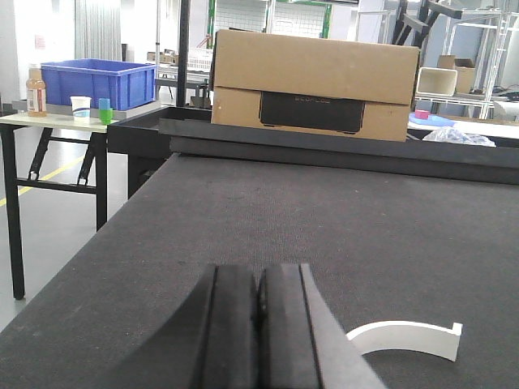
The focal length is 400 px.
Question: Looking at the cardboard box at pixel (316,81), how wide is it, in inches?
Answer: 8 inches.

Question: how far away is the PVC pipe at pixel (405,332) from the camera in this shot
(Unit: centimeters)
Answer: 35 centimeters.

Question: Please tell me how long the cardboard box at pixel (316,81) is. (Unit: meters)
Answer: 0.47 meters.

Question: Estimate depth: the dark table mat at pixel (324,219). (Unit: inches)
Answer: 25 inches.

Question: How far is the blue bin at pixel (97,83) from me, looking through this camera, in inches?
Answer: 56 inches.

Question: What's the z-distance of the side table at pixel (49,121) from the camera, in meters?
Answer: 1.34 meters.

